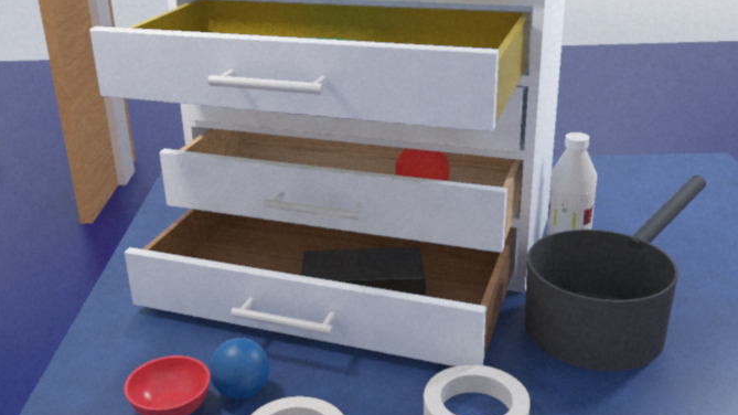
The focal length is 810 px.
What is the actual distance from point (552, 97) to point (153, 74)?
1.798ft

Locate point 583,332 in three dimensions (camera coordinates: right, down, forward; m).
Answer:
(0.240, 0.141, 0.925)

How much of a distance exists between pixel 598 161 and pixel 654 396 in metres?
0.659

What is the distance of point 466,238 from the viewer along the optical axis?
97.7 centimetres

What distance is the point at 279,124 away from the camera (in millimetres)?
1088

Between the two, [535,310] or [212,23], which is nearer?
[535,310]

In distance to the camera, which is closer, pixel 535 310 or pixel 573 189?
pixel 535 310

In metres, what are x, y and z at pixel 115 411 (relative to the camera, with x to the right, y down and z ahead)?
(-0.281, 0.225, 0.887)

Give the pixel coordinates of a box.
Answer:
(370, 268)

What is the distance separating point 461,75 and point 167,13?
44.3 centimetres

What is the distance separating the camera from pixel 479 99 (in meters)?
0.789

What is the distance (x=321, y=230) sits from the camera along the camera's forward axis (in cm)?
119.4

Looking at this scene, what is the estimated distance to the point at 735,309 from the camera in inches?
41.30

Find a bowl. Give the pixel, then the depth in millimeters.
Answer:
[168, 387], 911 millimeters

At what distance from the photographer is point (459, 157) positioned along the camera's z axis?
1.191 metres

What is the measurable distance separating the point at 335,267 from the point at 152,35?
37.5 cm

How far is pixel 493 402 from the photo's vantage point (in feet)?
2.934

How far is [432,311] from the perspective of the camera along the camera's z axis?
2.974 ft
